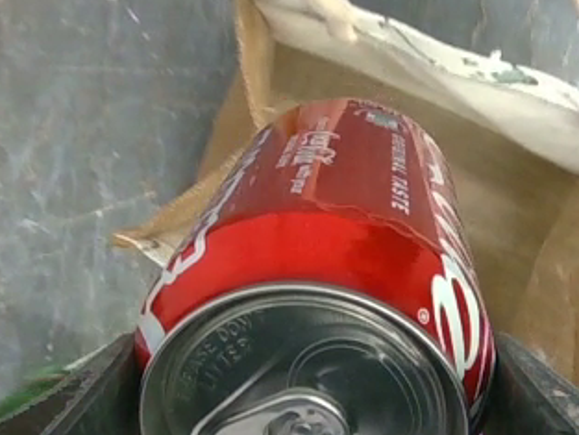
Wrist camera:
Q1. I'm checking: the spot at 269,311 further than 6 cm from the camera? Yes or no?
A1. Yes

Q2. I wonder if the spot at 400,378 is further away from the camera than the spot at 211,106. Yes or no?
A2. No

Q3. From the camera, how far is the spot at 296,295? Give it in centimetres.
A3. 11

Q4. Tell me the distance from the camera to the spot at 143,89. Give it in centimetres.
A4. 43

